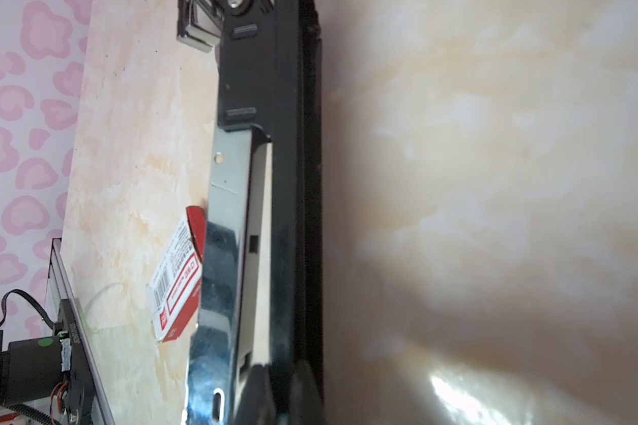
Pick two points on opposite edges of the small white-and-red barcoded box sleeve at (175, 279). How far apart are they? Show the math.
Actual span ≈ 7.1 cm
Edge pixels: (169, 341), (181, 220)
Apparent span = sqrt((181 - 169)^2 + (341 - 220)^2) = 122 px
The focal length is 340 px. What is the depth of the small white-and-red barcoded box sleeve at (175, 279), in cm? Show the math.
Depth = focal length * actual span / apparent span = 340 * 7.1 / 122 = 19.8 cm
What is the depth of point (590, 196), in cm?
7.0
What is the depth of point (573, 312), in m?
0.07
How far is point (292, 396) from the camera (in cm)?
7.9
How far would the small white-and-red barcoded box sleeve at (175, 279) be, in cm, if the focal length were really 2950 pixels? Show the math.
Depth = focal length * actual span / apparent span = 2950 * 7.1 / 122 = 171.7 cm
